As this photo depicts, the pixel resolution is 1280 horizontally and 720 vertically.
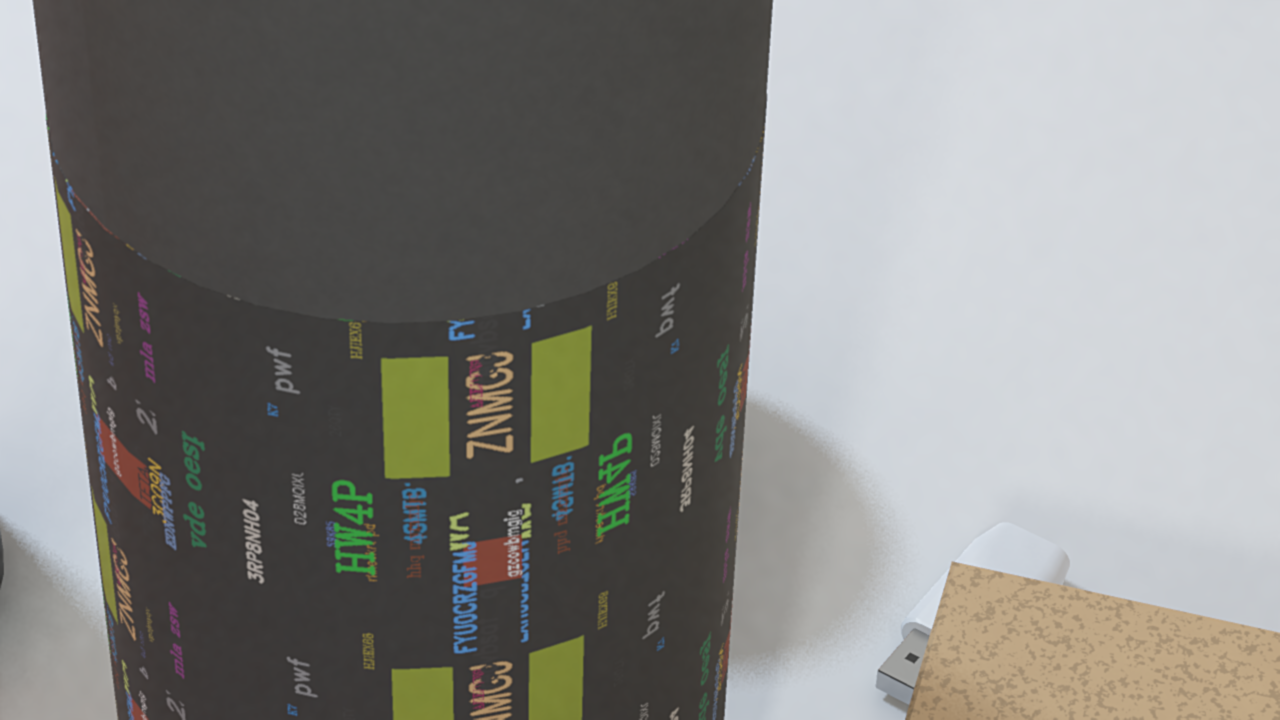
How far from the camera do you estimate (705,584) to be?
41.9 centimetres

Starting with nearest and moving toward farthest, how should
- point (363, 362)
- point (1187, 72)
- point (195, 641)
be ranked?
point (363, 362) → point (195, 641) → point (1187, 72)

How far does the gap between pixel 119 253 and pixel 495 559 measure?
0.059 metres

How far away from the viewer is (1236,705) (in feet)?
1.480

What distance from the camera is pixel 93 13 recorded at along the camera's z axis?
0.347 metres

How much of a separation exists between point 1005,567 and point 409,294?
0.681 feet

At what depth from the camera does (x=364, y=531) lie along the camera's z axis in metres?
0.380

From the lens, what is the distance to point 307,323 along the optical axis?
359 mm

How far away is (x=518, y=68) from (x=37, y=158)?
1.012 ft

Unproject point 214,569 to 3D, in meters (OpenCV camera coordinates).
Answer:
(-0.053, 0.026, 0.393)

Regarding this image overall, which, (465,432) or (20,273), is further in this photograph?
(20,273)

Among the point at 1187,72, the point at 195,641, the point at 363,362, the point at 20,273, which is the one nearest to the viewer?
the point at 363,362

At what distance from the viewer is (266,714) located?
40.7cm

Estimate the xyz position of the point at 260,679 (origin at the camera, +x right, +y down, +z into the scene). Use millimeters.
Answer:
(-48, 40, 403)

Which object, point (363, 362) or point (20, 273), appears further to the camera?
point (20, 273)

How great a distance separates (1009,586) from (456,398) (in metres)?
0.130

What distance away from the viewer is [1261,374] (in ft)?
1.934

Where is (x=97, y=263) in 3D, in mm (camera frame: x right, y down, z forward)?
(-64, -11, 375)

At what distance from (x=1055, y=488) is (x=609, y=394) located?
0.673 feet

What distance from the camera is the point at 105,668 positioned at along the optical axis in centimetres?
52.6

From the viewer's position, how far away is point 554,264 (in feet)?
1.173
